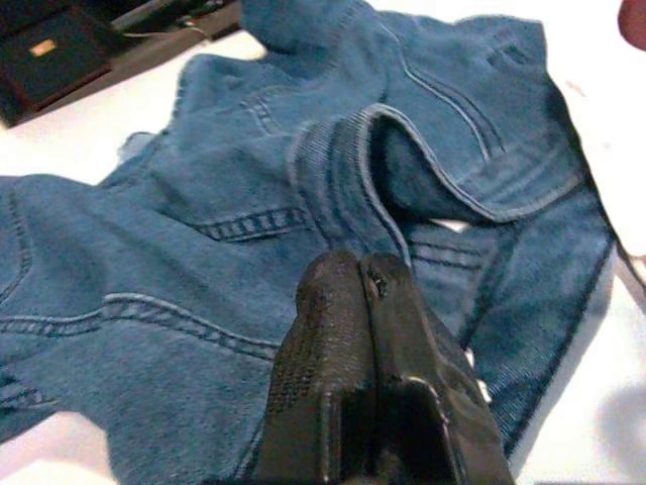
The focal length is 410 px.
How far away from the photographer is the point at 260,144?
150 mm

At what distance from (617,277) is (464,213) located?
0.052m

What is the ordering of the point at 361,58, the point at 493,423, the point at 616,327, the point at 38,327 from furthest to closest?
the point at 361,58, the point at 38,327, the point at 616,327, the point at 493,423

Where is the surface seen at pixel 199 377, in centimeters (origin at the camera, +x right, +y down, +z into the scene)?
(-3.7, 3.9, 11.8)

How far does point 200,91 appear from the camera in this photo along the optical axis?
12.28 inches

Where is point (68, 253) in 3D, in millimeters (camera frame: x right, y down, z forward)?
(-118, 5, 186)

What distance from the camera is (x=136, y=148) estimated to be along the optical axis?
30.6cm

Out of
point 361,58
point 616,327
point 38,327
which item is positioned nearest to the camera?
point 616,327

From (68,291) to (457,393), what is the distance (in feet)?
0.617

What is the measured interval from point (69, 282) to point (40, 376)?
0.053 m

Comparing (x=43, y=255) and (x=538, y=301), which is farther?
(x=43, y=255)

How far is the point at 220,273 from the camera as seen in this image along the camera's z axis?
0.159 meters

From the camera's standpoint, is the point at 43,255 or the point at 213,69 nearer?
the point at 43,255

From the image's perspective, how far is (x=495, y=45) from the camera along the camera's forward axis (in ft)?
0.776

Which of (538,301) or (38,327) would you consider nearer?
(538,301)

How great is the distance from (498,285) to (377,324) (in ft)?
0.260

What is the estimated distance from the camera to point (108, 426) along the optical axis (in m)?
0.112

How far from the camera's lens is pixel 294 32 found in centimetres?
32.3

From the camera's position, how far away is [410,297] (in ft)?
0.245

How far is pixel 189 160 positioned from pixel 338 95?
0.419 ft

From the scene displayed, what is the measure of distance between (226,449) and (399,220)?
0.318ft

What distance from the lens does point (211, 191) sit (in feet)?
0.547

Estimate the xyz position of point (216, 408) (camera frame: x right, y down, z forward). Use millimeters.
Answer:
(-31, 47, 114)
